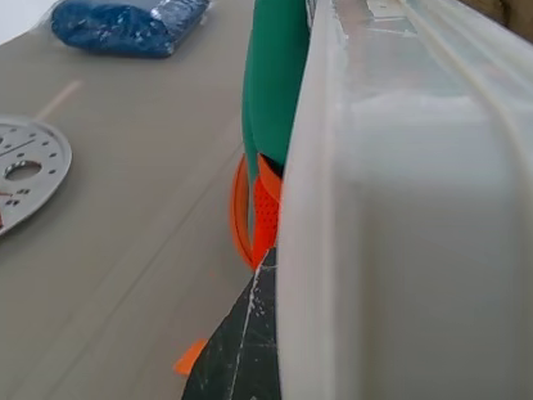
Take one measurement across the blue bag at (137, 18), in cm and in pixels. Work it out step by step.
Physical size: about 16.6 cm
Edges: (52, 10), (195, 24)
Apparent size = sqrt((195 - 52)^2 + (24 - 10)^2) = 144 px
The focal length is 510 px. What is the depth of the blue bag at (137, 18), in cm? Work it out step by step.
Depth = focal length * physical size / apparent size = 510 * 16.6 / 144 = 58.8 cm
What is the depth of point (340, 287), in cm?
5.5
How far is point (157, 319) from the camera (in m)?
0.308
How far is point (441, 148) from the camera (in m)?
0.062
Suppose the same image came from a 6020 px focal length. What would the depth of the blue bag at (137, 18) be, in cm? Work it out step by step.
Depth = focal length * physical size / apparent size = 6020 * 16.6 / 144 = 694.0 cm
